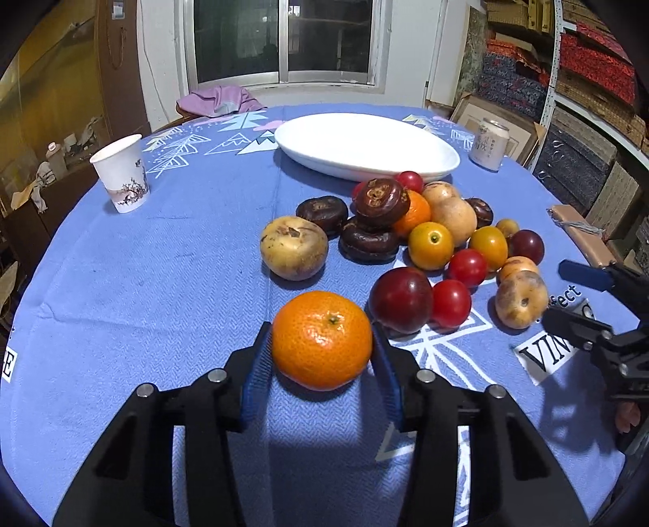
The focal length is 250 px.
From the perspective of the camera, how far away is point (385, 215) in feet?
0.558

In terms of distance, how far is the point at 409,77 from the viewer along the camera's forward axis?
1115mm

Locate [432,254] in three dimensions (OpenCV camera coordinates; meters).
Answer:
(0.079, -0.009, 0.164)

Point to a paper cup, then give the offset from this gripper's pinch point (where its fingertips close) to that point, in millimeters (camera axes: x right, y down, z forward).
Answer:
[121,173], offset (-227, -142, 72)

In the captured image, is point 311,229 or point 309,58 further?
point 309,58

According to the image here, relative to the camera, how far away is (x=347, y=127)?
1.255 ft

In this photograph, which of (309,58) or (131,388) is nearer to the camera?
(131,388)

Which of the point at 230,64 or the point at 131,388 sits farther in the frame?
the point at 230,64

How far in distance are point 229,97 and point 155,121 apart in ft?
1.873

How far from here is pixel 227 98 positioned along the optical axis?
85.0 centimetres

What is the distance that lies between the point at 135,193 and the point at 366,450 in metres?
0.334

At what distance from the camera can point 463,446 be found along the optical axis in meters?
0.092

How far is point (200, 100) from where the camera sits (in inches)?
32.79

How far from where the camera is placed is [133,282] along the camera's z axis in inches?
6.45

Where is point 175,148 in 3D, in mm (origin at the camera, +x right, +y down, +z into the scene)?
(-277, -226, 376)

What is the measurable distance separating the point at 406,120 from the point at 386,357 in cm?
60.1

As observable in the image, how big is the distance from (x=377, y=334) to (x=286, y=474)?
0.084 meters

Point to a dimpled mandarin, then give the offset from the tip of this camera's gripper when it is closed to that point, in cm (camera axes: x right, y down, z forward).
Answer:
(322, 341), offset (0.1, -0.6, -3.6)

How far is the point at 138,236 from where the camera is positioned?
20.4 cm
